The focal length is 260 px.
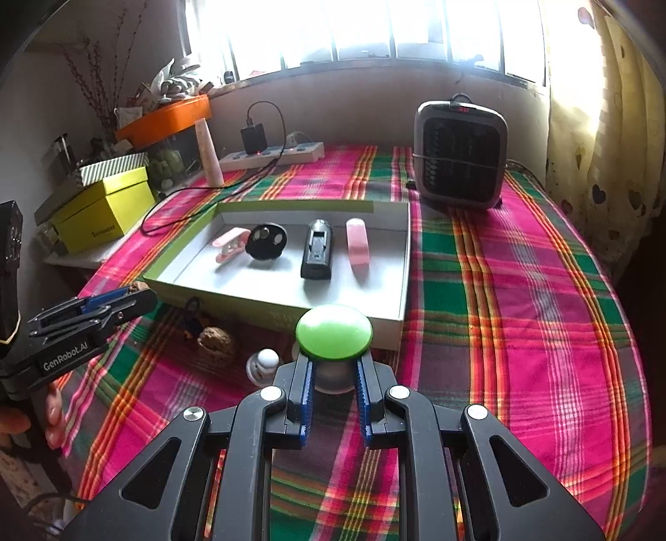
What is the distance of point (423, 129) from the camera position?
0.25 meters

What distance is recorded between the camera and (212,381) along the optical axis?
6.49 inches

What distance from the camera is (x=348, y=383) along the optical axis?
107 millimetres

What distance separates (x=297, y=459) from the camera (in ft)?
0.40

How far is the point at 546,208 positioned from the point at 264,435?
1.501ft

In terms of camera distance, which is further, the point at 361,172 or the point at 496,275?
the point at 361,172

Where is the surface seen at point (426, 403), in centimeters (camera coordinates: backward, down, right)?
(-7.1, 3.9, 3.0)

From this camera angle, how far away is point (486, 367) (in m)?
0.15

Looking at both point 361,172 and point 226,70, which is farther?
point 226,70

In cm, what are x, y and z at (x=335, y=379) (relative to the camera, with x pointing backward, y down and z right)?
(-10.5, 4.3, 0.2)

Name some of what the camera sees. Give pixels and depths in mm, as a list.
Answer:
- small white knob (264, 364): 142 mm
- grey heater (460, 154): 245 mm
- green-capped knob (334, 332): 109 mm
- pink bar (357, 241): 223 mm

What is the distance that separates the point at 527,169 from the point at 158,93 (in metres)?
0.89

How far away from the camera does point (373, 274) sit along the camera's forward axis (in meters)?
0.22

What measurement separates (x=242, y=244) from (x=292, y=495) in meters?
0.24

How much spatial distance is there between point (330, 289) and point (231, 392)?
0.11 metres

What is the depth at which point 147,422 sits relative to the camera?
138mm

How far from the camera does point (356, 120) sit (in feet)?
1.76

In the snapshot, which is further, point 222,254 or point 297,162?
point 297,162
